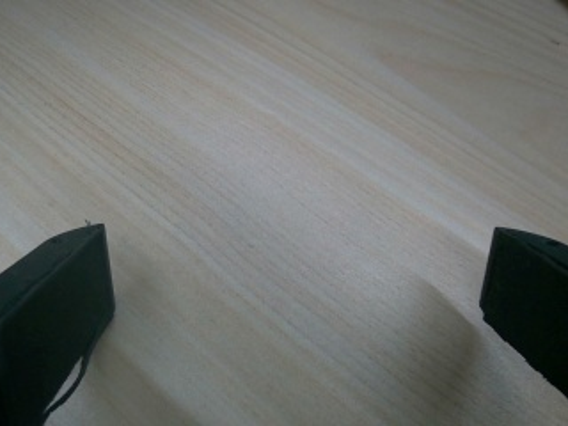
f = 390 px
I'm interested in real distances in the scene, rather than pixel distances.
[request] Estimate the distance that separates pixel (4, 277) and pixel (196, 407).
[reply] roughly 52 millimeters
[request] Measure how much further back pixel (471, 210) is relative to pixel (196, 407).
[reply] I'd say 35 millimeters.
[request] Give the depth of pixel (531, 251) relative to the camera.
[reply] 78 millimeters, roughly.
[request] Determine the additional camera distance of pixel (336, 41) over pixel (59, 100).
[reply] 28 millimeters behind.
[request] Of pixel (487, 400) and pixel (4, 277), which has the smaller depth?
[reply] Pixel (4, 277) is nearer the lens.
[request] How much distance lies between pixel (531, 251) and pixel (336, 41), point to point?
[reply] The distance is about 111 millimeters.
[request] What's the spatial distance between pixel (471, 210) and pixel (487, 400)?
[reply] Somewhere around 55 millimeters.
